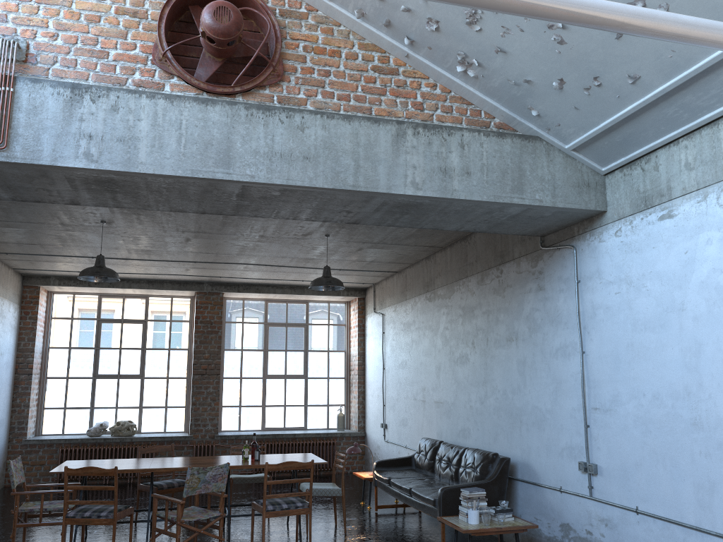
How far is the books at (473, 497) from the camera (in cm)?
651.3
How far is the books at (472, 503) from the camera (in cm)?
651.1
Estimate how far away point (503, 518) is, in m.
6.477
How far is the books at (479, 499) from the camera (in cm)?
651.2
